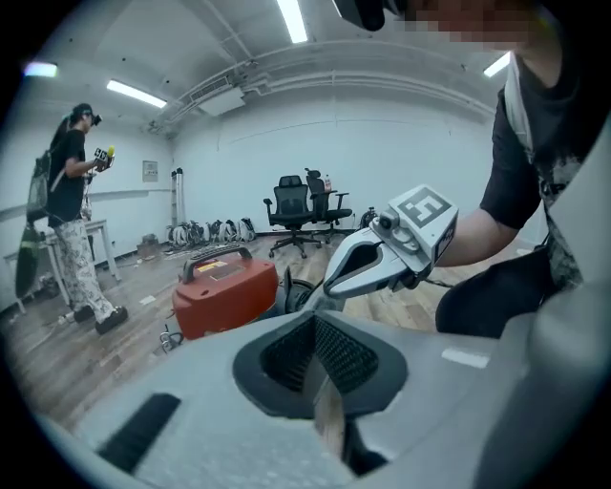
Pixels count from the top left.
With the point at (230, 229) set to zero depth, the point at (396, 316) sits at -6.8 feet.
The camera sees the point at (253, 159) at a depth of 8.5 feet.
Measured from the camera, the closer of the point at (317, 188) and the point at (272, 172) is the point at (317, 188).
